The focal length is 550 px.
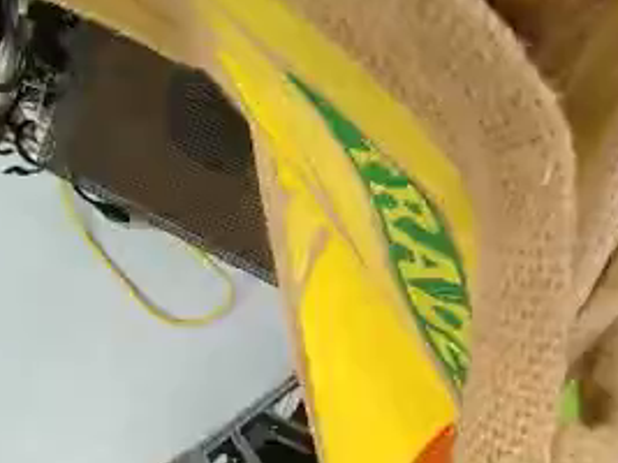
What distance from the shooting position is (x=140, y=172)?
566 millimetres

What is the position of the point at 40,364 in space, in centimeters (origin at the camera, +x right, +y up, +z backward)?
(-56.3, -30.0, -135.6)

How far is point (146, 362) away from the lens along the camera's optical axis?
1.289 metres

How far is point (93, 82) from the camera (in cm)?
57.5

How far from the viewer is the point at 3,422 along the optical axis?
1382 mm

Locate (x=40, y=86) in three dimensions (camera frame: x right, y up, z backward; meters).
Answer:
(-0.320, 0.167, -0.871)

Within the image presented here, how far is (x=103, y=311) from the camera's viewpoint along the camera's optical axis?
1313mm

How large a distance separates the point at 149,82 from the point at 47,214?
0.870 meters

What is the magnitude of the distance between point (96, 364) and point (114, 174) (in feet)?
2.849

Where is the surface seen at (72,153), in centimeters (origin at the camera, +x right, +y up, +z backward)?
(-19.5, 5.8, -58.2)

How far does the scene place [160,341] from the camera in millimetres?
1279

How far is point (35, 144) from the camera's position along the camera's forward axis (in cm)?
85.7

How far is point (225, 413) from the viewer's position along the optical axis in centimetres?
124.2

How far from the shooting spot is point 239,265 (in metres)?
0.543
